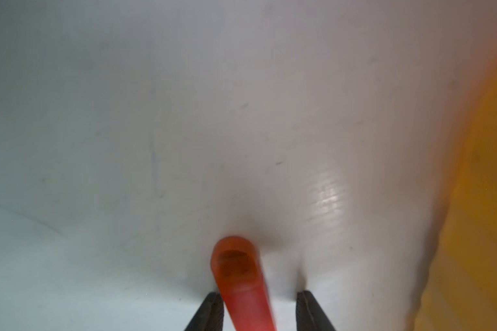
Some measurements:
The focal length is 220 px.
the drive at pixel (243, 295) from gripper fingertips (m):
0.015
